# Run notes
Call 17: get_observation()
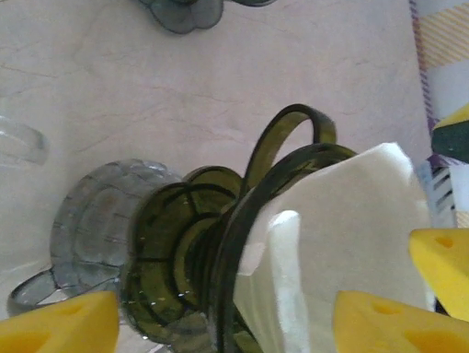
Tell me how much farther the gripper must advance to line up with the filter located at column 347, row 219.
1.2 in

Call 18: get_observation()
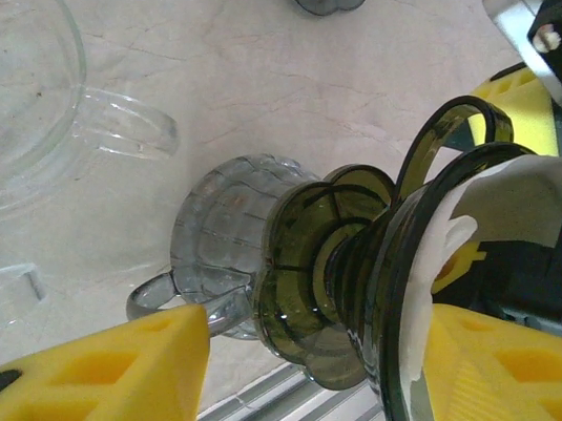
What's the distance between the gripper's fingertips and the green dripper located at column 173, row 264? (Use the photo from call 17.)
3.1 in

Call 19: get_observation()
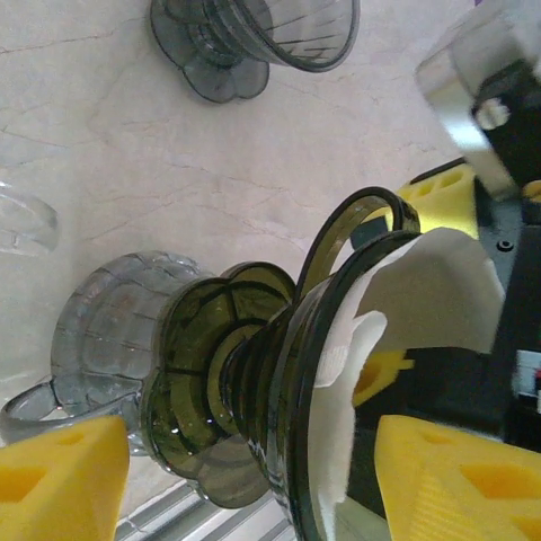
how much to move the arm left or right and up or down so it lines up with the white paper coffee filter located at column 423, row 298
2.0 in to the right and 0.3 in up

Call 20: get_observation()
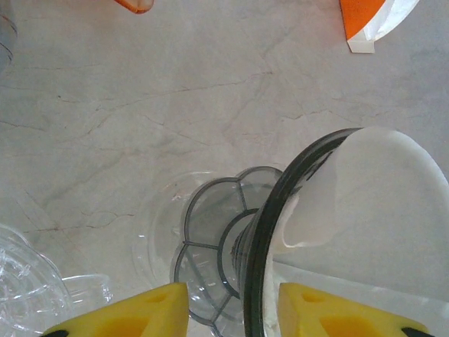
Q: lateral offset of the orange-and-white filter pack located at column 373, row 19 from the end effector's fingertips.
6.3 in to the right

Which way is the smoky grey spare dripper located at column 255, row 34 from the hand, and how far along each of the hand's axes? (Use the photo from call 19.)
0.1 in to the right, 3.2 in up and 6.9 in forward

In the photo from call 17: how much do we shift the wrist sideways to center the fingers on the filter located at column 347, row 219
1.6 in to the right

